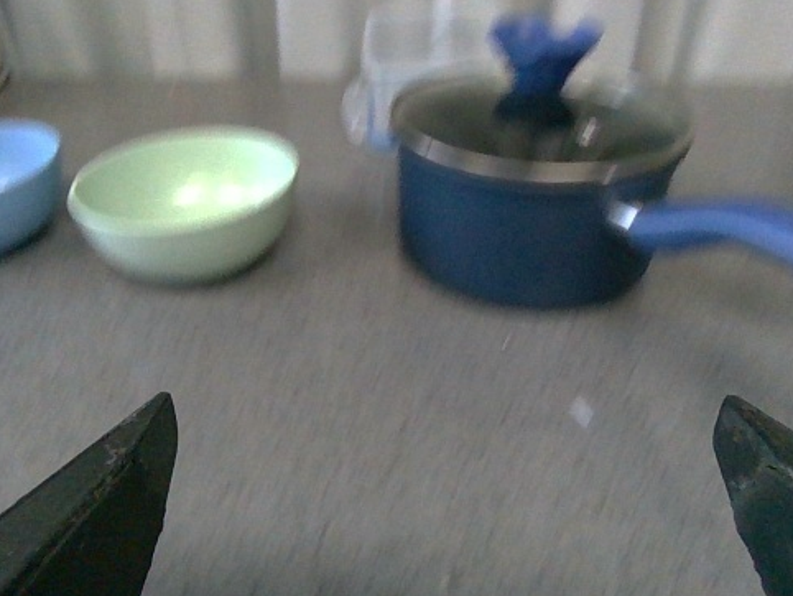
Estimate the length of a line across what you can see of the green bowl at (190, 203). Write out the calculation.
True span ≈ 12.5 cm
Opposite edges: (68, 203), (290, 203)
Span in pixels = 290 - 68 = 222 px
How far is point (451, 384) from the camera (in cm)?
30.5
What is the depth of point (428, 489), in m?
0.258
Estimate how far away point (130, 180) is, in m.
0.426
